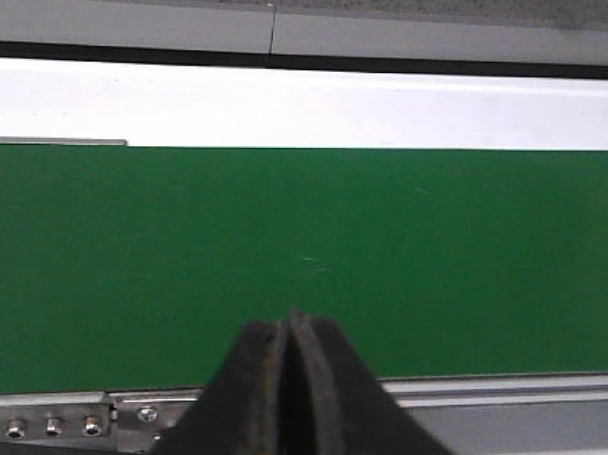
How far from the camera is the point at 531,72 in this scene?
612 millimetres

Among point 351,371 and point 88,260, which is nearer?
point 351,371

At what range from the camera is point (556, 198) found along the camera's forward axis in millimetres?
399

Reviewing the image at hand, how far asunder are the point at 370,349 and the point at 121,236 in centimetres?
12.9

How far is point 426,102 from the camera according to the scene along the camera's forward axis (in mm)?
565

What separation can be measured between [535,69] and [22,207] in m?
0.449

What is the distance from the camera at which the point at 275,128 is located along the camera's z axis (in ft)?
1.700

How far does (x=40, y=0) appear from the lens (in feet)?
1.661

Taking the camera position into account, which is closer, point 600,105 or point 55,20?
point 55,20

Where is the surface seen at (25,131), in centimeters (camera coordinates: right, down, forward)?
(-19.0, -6.6, 47.8)

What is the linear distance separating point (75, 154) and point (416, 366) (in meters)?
0.206

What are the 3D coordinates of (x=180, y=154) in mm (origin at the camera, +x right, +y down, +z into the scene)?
(-67, -40, 383)

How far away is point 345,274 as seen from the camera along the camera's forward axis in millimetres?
340

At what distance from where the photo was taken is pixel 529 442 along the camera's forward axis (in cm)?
37.2

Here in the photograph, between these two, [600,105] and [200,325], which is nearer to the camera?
[200,325]

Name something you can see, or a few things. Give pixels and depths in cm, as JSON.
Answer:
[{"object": "white desk", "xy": [325, 119], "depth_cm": 53.4}, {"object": "green conveyor belt", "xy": [325, 251], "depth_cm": 34.9}]

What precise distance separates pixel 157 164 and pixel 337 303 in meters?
0.126

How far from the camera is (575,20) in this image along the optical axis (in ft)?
1.879
